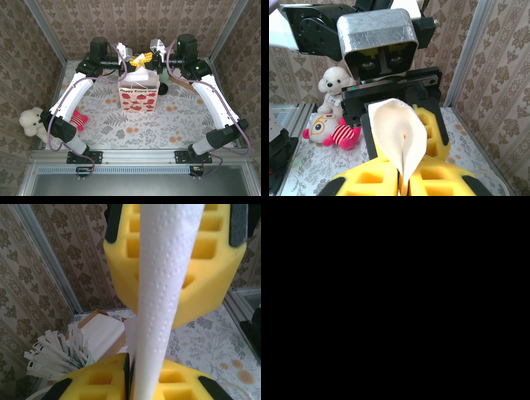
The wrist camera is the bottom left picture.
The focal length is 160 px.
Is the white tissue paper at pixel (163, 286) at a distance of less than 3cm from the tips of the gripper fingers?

No

